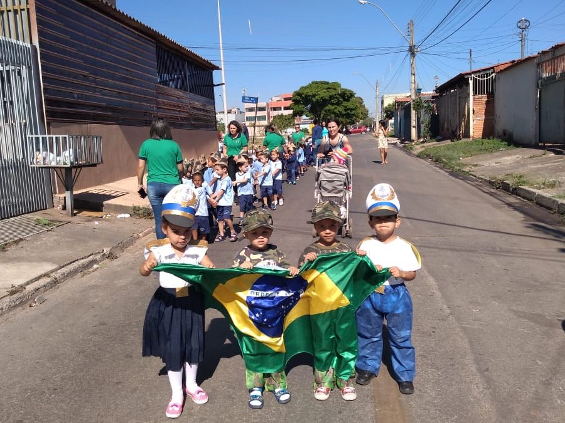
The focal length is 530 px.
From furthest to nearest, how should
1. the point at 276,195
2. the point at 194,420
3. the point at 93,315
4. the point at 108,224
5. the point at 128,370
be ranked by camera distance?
the point at 276,195, the point at 108,224, the point at 93,315, the point at 128,370, the point at 194,420

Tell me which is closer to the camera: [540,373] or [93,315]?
[540,373]

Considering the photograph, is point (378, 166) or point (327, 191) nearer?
point (327, 191)

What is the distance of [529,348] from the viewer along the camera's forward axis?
171 inches

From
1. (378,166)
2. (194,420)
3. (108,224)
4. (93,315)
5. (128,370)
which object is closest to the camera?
(194,420)

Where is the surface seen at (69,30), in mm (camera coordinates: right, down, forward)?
(-4978, -4249, 12417)

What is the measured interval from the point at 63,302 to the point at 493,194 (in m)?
10.6

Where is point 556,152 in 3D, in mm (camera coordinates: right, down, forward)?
(9061, -1952, 17782)

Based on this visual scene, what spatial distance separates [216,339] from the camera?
471 cm

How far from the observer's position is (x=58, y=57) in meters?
11.7

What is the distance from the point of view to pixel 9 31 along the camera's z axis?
1095cm

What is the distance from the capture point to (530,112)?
2159 centimetres

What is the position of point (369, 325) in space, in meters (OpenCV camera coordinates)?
(0.60, 0.80, 3.72)

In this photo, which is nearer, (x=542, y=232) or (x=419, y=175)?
(x=542, y=232)

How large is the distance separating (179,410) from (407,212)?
819cm

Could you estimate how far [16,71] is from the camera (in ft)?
32.8

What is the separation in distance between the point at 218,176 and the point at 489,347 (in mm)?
5462

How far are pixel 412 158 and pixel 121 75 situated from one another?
14.8 m

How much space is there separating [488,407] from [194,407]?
1.93m

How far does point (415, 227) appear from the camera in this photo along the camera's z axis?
9428 millimetres

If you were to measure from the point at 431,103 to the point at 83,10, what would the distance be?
29502mm

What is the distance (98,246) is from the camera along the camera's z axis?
8.36 meters

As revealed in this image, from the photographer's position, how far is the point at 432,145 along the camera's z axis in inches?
1229
